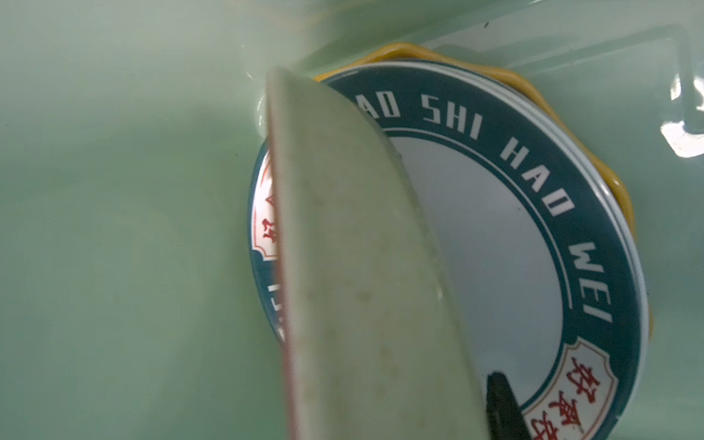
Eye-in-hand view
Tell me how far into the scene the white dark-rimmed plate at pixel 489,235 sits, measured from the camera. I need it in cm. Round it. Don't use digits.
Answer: Thirteen centimetres
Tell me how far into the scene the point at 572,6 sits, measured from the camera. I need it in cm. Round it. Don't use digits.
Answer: Twelve centimetres
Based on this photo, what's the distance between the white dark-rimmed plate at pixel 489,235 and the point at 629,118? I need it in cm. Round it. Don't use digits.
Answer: Seven centimetres
